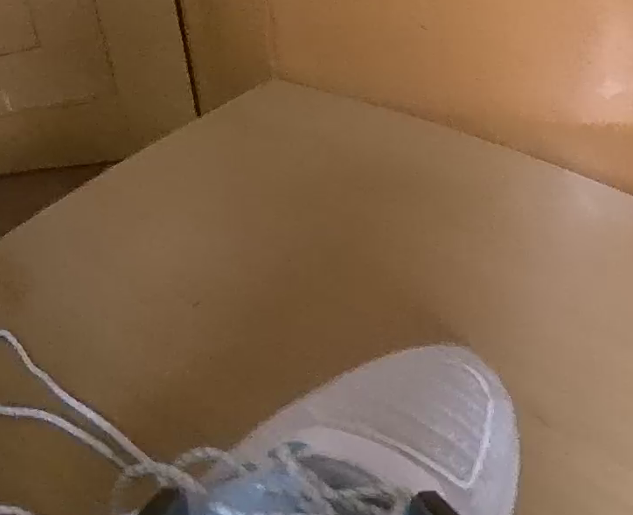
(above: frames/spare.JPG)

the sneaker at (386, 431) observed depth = 21.0 centimetres
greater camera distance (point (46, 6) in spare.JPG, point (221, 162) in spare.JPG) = point (46, 6) in spare.JPG
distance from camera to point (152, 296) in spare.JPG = 38.0 centimetres
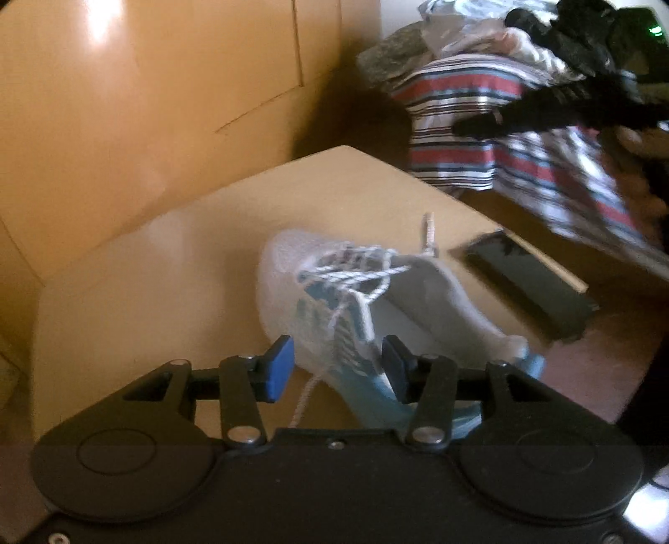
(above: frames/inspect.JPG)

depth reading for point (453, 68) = 49.8 centimetres
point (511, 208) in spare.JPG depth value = 42.4 centimetres
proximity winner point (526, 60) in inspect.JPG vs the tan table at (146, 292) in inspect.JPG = the tan table at (146, 292) in inspect.JPG
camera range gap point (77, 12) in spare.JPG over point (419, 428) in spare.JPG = 73.0 centimetres
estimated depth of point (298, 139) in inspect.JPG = 85.7 centimetres
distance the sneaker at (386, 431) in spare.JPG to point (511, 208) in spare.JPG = 25.6 centimetres
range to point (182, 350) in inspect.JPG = 27.7 centimetres
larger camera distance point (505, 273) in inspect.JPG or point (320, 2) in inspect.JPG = point (320, 2) in inspect.JPG
